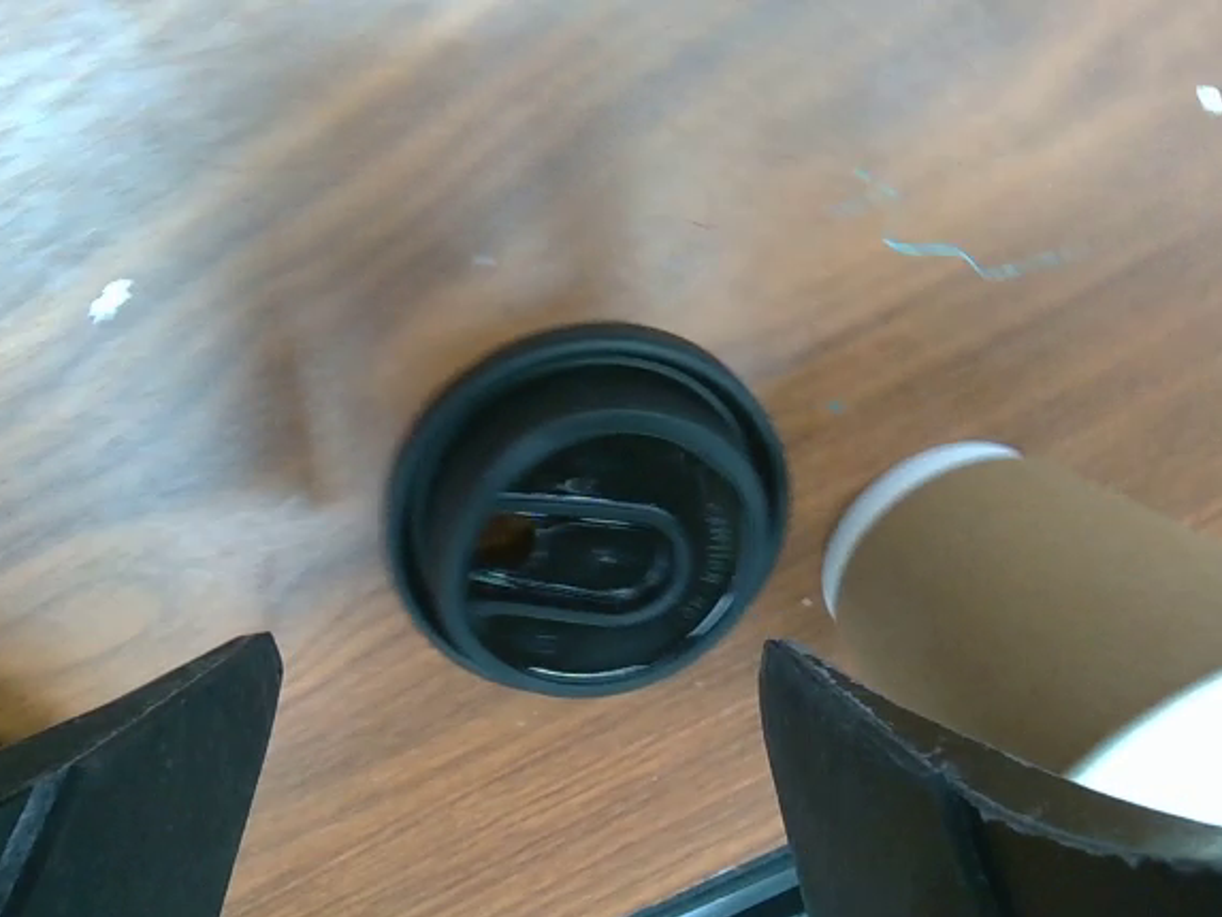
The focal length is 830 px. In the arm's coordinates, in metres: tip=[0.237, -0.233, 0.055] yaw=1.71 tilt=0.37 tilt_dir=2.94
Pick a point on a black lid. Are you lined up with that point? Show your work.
Black lid: pixel (587, 502)
Where the gripper would land: (502, 571)
Gap right in the picture ≈ 0.017 m
Gap up in the picture ≈ 0.017 m
Picture right, in the arm's axes = (cos(yaw), sin(yaw)) = (cos(1.71), sin(1.71)) = (-0.139, 0.990)
Picture up, in the arm's axes = (-sin(yaw), cos(yaw)) = (-0.990, -0.139)
Move = gap right · picture right + gap up · picture up = 0.017 · (-0.139, 0.990) + 0.017 · (-0.990, -0.139) = (-0.019, 0.014) m
New position = tip + move = (0.237, -0.233) + (-0.019, 0.014) = (0.218, -0.219) m
Distance to move = √((-0.019)² + 0.014²) = 0.024 m
Lined up (within 0.02 m)? 0.024 ≥ 0.02, so no
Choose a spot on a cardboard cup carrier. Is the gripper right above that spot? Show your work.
Cardboard cup carrier: pixel (1009, 598)
Where the gripper would land: (502, 571)
Gap right in the picture ≈ 0.088 m
Gap up in the picture ≈ 0.010 m (measured in the arm's xy plane; from this camera angle, the point appears below the landing spot)
Picture right, in the arm's axes = (cos(yaw), sin(yaw)) = (cos(1.71), sin(1.71)) = (-0.139, 0.990)
Picture up, in the arm's axes = (-sin(yaw), cos(yaw)) = (-0.990, -0.139)
Move = gap right · picture right + gap up · picture up = 0.088 · (-0.139, 0.990) + 0.010 · (-0.990, -0.139) = (-0.022, 0.086) m
New position = tip + move = (0.237, -0.233) + (-0.022, 0.086) = (0.215, -0.147) m
Distance to move = √((-0.022)² + 0.086²) = 0.089 m
Lined up (within 0.02 m)? 0.089 ≥ 0.02, so no
